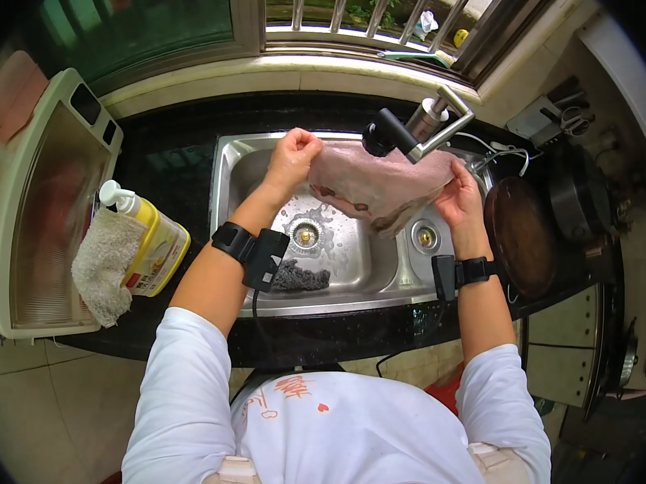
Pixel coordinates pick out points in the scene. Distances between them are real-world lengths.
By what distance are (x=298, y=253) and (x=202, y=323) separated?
44.1cm

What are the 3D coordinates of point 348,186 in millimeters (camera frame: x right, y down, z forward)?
(45, -97, 427)

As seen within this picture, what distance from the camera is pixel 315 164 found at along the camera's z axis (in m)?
0.385

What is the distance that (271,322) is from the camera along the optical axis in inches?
17.03

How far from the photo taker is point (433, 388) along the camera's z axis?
1188mm

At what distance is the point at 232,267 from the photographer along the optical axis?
0.271 m

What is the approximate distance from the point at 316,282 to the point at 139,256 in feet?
1.453

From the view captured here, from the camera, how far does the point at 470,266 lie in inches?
12.45

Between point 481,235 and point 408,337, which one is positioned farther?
point 408,337

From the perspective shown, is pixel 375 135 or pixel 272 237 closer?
pixel 272 237

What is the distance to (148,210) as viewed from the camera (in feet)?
0.890

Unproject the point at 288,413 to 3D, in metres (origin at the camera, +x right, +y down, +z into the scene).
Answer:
(-0.032, 0.162, 0.192)

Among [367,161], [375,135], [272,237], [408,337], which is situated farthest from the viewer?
[408,337]

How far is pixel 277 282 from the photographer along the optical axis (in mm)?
603

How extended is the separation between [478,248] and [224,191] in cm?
48.3

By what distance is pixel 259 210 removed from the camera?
11.64 inches

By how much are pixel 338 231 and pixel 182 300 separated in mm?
513

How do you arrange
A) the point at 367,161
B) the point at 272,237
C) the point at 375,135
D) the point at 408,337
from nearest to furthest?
the point at 272,237
the point at 375,135
the point at 367,161
the point at 408,337

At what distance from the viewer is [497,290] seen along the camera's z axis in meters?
0.298

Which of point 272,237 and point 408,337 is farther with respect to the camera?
point 408,337

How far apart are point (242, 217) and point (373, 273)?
0.422m

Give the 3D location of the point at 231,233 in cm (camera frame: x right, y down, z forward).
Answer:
(-10.7, -1.1, 27.8)

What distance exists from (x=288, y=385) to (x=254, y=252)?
0.155 meters
